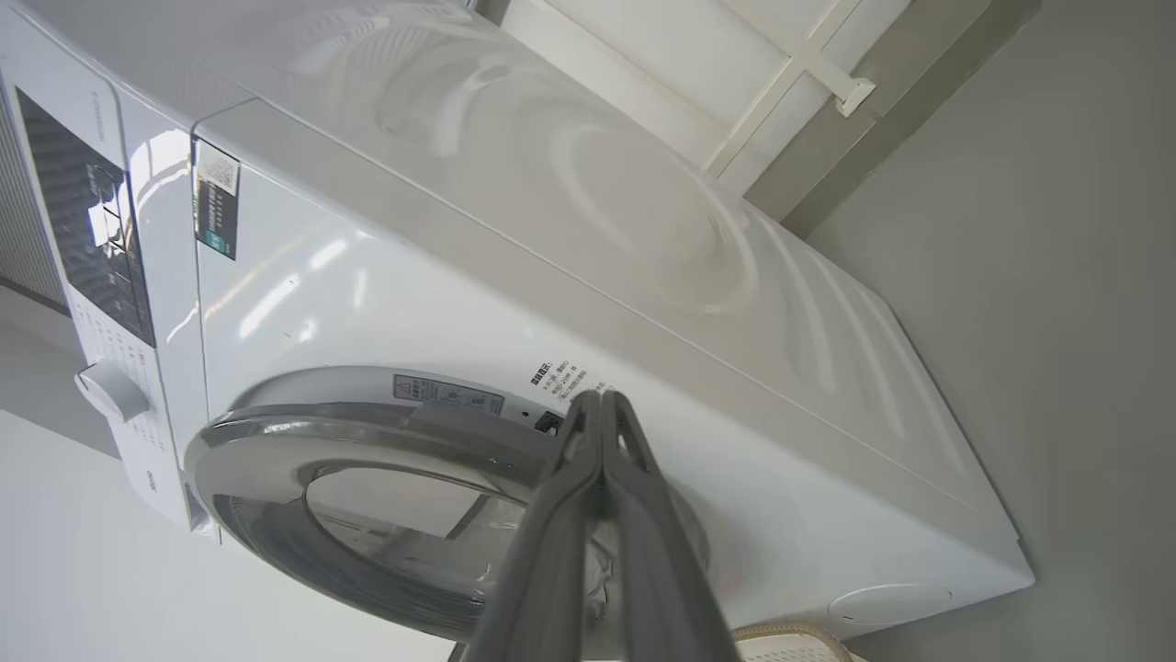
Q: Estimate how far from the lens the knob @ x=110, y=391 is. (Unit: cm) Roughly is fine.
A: Estimated at 34cm.
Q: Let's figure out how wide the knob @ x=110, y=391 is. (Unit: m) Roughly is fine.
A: It's about 0.05m across.
